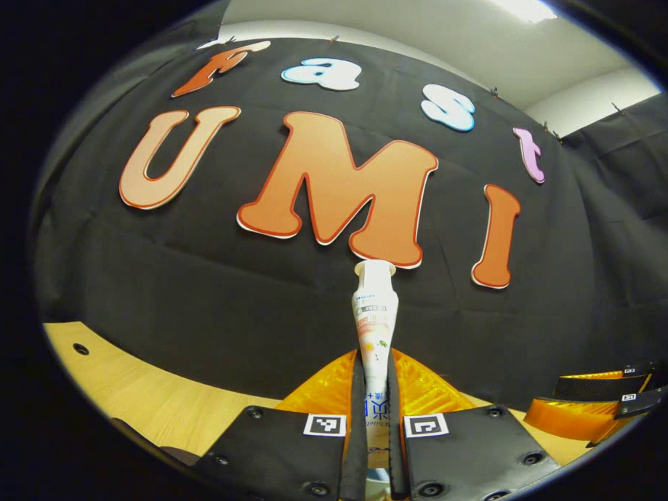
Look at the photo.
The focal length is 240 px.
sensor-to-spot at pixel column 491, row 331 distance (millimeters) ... 519
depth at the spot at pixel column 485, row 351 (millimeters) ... 510
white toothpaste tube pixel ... column 376, row 305
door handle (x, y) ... not in the image
